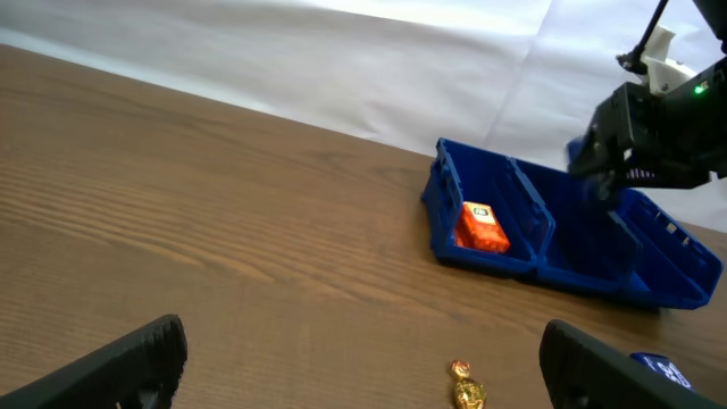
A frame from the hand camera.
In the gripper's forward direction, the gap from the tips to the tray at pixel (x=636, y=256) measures ten inches.
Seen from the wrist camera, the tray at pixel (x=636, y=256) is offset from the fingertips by eleven inches right.
